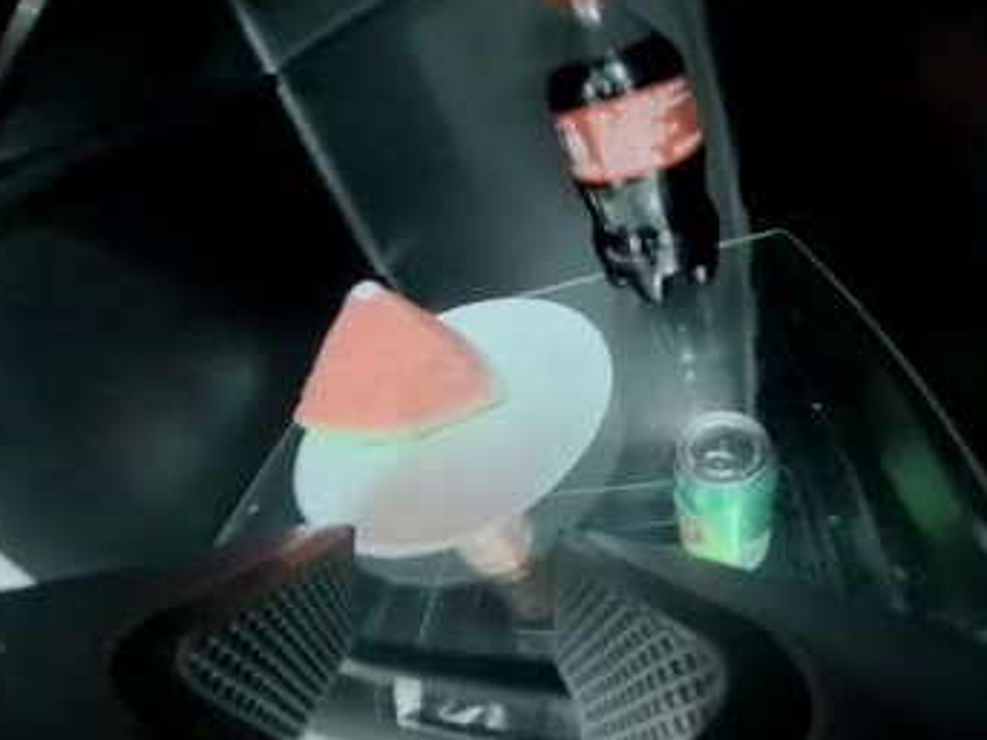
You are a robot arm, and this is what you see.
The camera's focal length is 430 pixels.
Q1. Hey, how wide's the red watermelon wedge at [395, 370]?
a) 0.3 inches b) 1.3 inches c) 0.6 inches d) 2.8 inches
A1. d

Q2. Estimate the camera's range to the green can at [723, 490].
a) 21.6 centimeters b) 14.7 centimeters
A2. a

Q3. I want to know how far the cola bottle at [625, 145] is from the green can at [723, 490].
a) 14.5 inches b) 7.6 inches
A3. b

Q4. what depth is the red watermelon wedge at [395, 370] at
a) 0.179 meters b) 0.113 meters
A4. a

